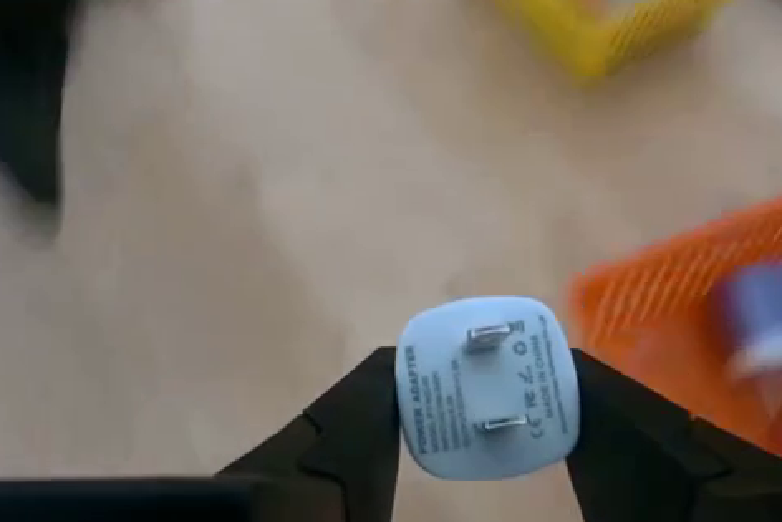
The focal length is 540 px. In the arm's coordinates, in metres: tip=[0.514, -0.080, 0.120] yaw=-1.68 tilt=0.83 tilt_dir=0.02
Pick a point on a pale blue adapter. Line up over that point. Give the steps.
Pale blue adapter: at (484, 388)
Where the gripper would land: (474, 369)
Gap right in the picture ≈ 0.002 m
Gap up in the picture ≈ -0.009 m
Picture right, in the arm's axes = (cos(yaw), sin(yaw)) = (cos(-1.68), sin(-1.68)) = (-0.109, -0.994)
Picture up, in the arm's axes = (-sin(yaw), cos(yaw)) = (0.994, -0.109)
Move = gap right · picture right + gap up · picture up = 0.002 · (-0.109, -0.994) + (-0.009) · (0.994, -0.109) = (-0.009, -0.001) m
Target = tip + move = (0.514, -0.080) + (-0.009, -0.001) = (0.505, -0.081) m
Length of the move = √((-0.009)² + (-0.001)²) = 0.009 m
Lined up already (within 0.02 m)? 0.009 < 0.02, so yes
